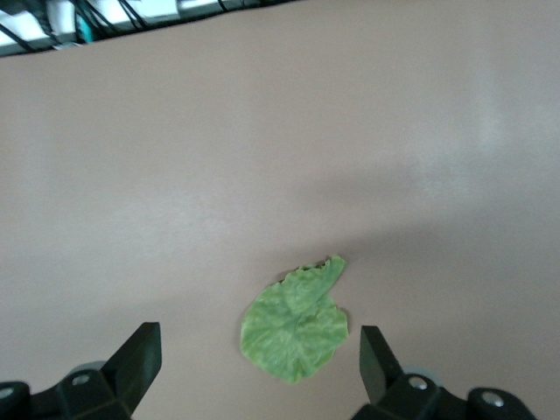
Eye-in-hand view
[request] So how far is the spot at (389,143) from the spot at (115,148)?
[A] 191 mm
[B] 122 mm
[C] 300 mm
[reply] C
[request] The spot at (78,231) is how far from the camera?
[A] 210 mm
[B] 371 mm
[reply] B
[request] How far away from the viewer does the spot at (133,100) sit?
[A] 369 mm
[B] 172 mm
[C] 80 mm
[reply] A
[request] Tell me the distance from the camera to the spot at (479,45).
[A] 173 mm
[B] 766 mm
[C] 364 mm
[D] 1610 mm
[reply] C
